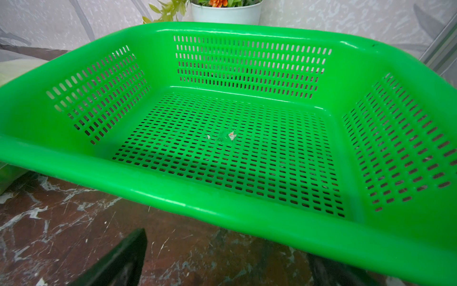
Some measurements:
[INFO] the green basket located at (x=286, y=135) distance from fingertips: 17.5 cm.
